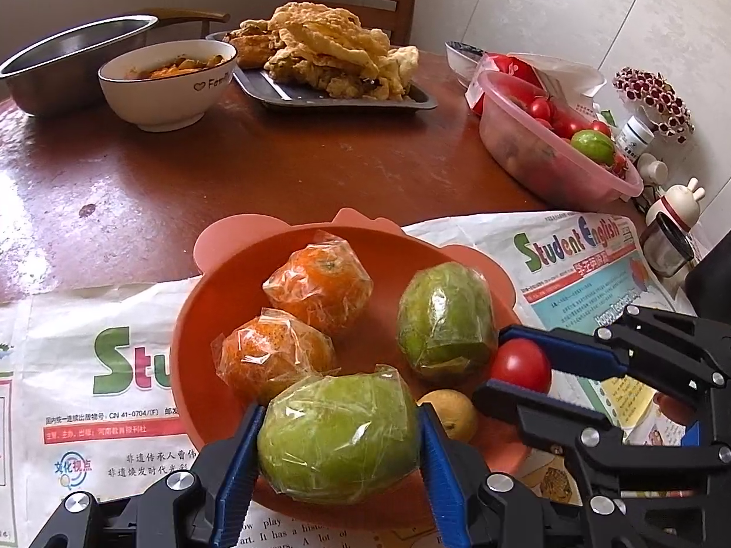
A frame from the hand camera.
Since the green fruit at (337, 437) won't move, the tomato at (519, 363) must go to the left in the image to meet it.
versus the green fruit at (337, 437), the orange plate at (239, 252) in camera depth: farther
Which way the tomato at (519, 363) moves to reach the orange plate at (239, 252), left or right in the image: left.
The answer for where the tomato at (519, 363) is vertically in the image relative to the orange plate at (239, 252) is down.
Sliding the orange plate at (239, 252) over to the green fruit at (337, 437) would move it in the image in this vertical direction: down.
